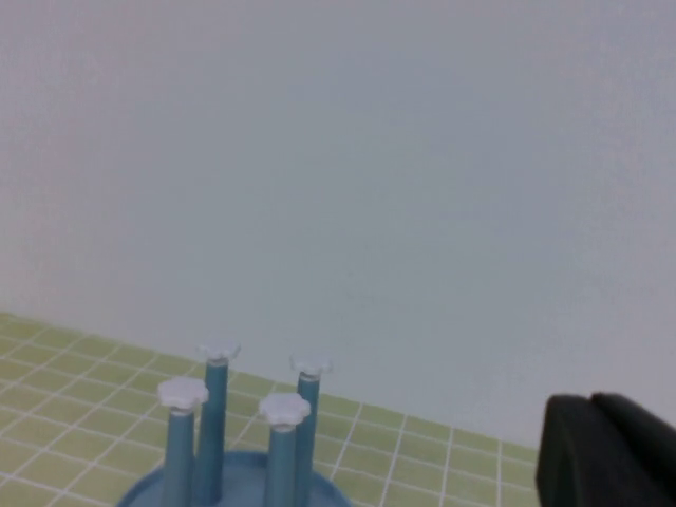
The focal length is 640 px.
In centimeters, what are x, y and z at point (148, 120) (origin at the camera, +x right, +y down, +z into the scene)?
(-19.1, -15.0, 67.7)

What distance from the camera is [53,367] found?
714mm

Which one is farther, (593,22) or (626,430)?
(593,22)

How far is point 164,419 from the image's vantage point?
0.637 metres

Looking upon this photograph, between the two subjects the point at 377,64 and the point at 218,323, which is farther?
the point at 218,323

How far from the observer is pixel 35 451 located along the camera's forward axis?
568 mm

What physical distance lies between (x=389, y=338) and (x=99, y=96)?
0.402 meters

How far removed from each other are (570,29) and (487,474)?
41.0 centimetres

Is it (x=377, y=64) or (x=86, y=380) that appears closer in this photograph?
(x=377, y=64)

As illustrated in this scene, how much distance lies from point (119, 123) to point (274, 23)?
0.204m

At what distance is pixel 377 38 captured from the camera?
0.587 m

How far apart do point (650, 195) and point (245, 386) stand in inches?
17.76

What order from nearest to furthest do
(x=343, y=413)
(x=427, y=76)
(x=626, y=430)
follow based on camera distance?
(x=626, y=430) < (x=427, y=76) < (x=343, y=413)

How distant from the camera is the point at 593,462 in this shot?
89 millimetres

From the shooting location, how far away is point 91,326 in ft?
2.590

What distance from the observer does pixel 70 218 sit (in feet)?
2.446

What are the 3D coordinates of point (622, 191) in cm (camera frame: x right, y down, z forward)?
(26.1, -6.3, 57.4)

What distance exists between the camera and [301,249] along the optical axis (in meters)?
0.679

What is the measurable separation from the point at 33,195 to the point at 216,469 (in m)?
0.422

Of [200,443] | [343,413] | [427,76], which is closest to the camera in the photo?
[200,443]

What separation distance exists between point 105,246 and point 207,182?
6.31 inches

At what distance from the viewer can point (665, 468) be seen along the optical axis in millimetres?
88

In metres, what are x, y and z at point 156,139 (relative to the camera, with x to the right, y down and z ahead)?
(-0.184, -0.131, 0.682)
